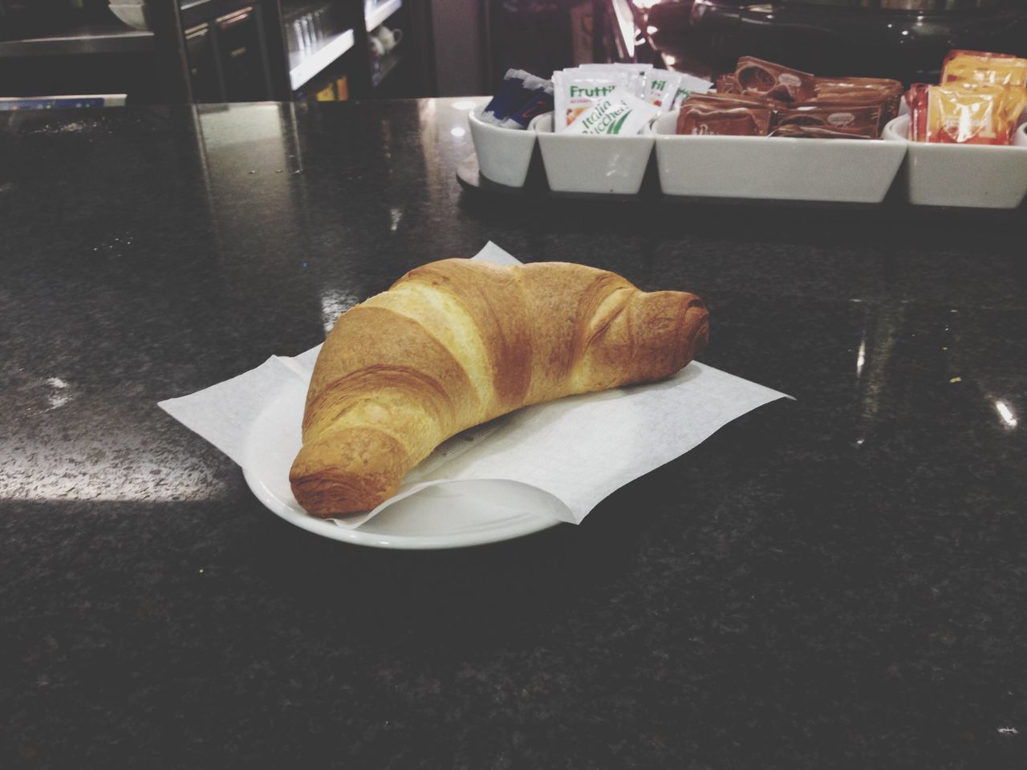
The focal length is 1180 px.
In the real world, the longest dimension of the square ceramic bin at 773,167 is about 134 mm.
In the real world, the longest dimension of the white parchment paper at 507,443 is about 242 mm.
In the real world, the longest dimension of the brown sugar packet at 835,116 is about 58 mm.
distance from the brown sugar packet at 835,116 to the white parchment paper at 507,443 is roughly 332 mm
